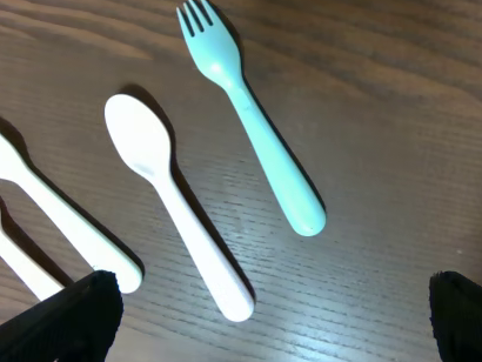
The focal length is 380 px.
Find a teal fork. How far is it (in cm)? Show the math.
Pixel: (254, 139)
Opposite edges: (187, 0), (312, 235)
Size in the image = √((312 − 187)² + (235 − 0)²) = 266 px
Real size ≈ 16.0 cm
Distance = focal length × real size ÷ size in the image = 380 × 16.0 ÷ 266 = 22.9 cm
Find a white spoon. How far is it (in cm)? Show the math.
Pixel: (175, 218)
Opposite edges: (118, 95), (235, 321)
Size in the image = √((235 − 118)² + (321 − 95)²) = 254 px
Real size ≈ 15.9 cm
Distance = focal length × real size ÷ size in the image = 380 × 15.9 ÷ 254 = 23.8 cm
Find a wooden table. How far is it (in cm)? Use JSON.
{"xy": [417, 87], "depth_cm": 22.6}
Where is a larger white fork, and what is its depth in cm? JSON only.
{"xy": [42, 198], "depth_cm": 24.4}
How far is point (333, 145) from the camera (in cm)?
23.3
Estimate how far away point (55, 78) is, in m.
0.238
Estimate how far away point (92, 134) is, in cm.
24.1
